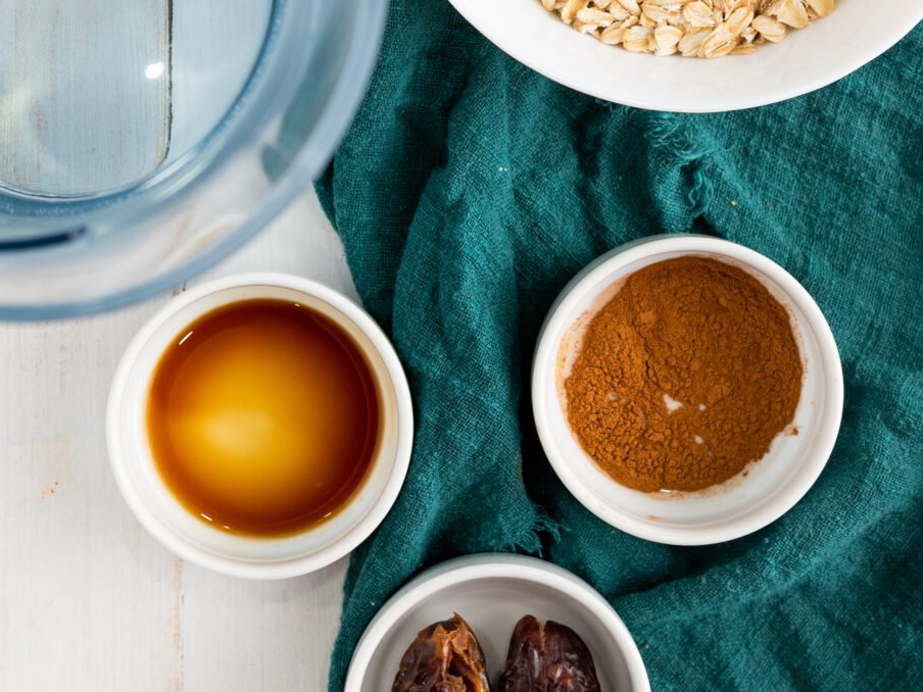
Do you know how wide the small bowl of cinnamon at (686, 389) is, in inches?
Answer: 3.0 inches.
